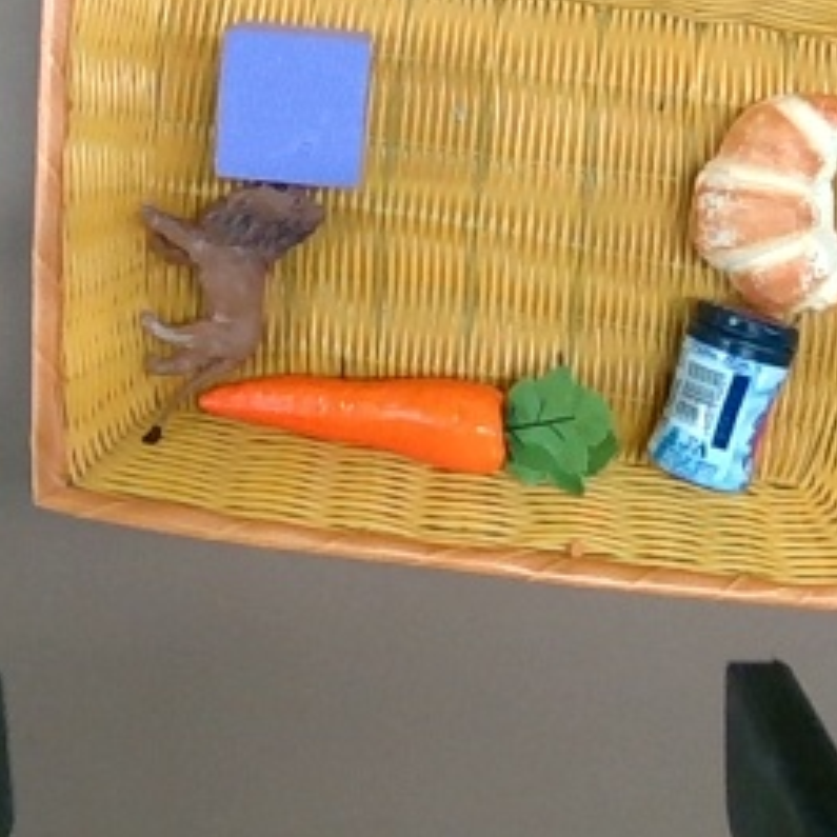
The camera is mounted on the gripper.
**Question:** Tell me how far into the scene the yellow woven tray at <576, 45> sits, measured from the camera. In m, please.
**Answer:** 0.553 m

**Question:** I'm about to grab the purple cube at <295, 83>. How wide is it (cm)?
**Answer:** 5.9 cm

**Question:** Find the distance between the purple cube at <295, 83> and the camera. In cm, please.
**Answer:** 49.6 cm

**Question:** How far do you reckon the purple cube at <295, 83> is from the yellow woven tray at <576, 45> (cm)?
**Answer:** 13.5 cm

